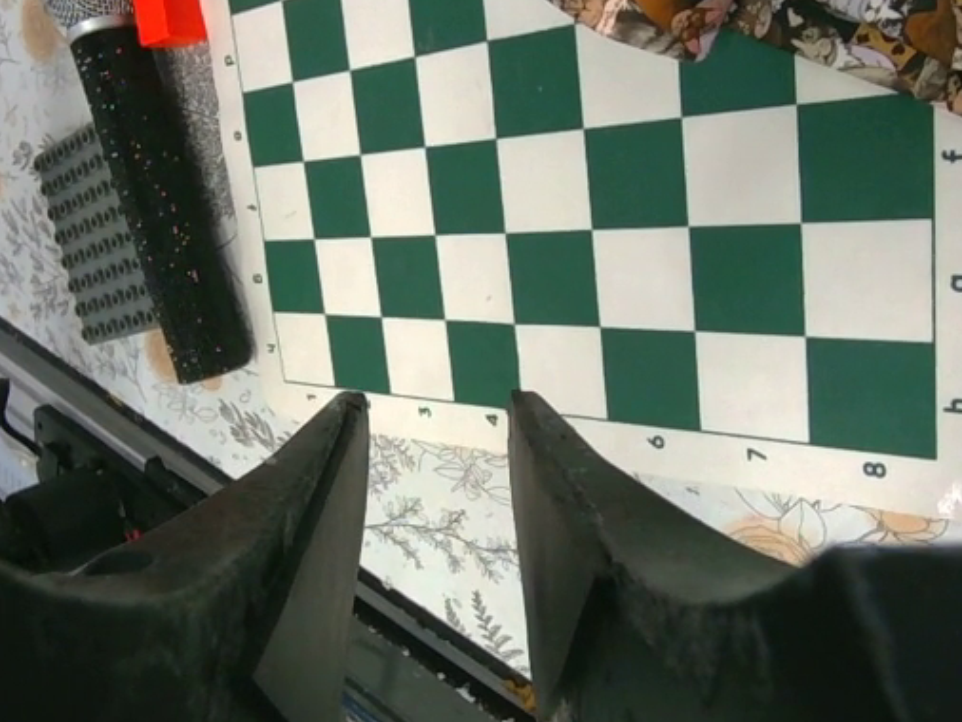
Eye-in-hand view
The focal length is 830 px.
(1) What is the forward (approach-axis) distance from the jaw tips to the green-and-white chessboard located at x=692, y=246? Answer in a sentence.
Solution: The green-and-white chessboard located at x=692, y=246 lies ahead of the gripper tips, along the gripper axis, by 5 in.
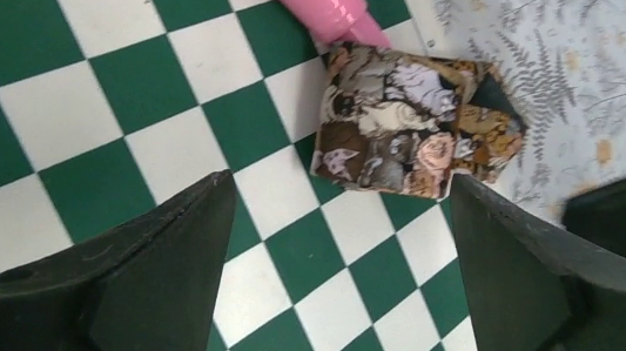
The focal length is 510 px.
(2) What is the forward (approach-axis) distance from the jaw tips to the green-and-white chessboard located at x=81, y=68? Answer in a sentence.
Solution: The green-and-white chessboard located at x=81, y=68 lies ahead of the gripper tips, along the gripper axis, by 3 in.
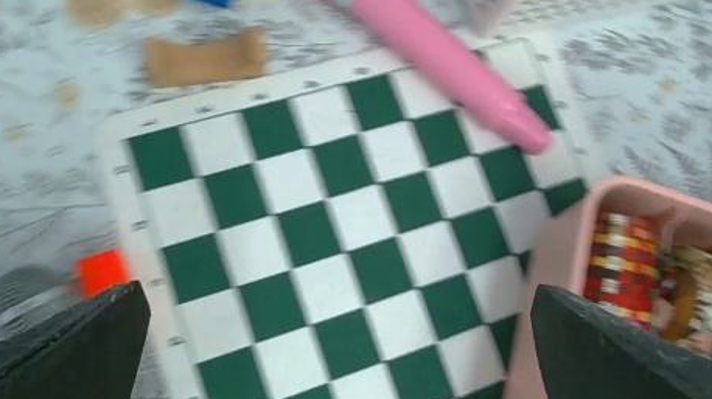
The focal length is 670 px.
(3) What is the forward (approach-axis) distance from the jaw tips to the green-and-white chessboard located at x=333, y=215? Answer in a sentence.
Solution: The green-and-white chessboard located at x=333, y=215 lies ahead of the gripper tips, along the gripper axis, by 8 in.
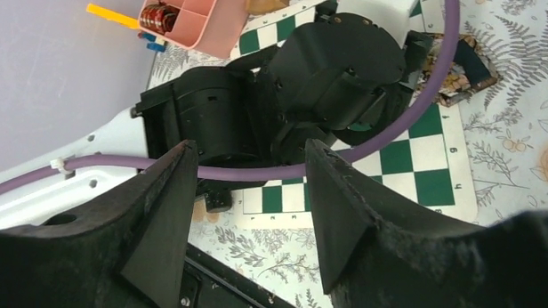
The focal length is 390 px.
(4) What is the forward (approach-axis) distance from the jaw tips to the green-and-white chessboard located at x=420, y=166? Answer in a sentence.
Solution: The green-and-white chessboard located at x=420, y=166 lies ahead of the gripper tips, along the gripper axis, by 5 in.
